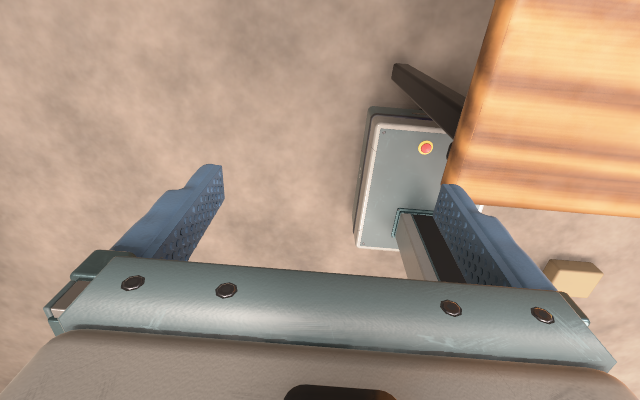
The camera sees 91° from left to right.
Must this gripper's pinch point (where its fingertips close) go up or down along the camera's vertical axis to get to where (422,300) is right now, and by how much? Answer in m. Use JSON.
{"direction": "down", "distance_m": 0.028}

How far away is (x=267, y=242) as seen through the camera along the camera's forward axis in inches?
62.06

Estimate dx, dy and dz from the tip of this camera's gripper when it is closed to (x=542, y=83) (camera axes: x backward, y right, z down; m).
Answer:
(-0.212, 0.261, -0.135)

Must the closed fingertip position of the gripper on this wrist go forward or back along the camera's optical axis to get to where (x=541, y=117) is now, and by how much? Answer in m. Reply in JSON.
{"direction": "forward", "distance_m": 0.232}

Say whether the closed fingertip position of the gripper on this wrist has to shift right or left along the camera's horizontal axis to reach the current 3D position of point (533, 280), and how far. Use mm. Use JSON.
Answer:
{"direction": "right", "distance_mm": 62}

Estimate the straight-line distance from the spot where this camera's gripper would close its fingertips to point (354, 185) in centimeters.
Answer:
124.8

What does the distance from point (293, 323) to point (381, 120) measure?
102.0cm

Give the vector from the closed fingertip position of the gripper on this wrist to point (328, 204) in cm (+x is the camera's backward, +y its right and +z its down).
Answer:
(-129.1, 3.4, 2.5)

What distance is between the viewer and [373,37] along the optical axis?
1.109 m

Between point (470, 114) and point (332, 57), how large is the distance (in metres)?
0.858

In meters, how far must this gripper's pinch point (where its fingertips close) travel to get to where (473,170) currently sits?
0.342

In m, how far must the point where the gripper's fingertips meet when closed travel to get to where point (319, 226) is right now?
1.361

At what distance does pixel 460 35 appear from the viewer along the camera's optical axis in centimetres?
109.8

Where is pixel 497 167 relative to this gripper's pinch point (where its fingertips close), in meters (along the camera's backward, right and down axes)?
(-0.267, 0.238, -0.040)

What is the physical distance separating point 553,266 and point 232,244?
158.6 cm

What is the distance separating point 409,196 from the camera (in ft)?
3.693

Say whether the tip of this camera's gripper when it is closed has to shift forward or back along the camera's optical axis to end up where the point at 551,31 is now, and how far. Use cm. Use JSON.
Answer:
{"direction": "forward", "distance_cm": 18.5}

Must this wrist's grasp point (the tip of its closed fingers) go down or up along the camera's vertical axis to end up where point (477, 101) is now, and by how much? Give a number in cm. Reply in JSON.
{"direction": "up", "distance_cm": 12.0}

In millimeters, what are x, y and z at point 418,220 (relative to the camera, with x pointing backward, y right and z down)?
(-1104, 346, 72)

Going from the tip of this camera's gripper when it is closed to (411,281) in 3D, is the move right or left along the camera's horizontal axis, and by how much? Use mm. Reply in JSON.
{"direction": "right", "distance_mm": 17}
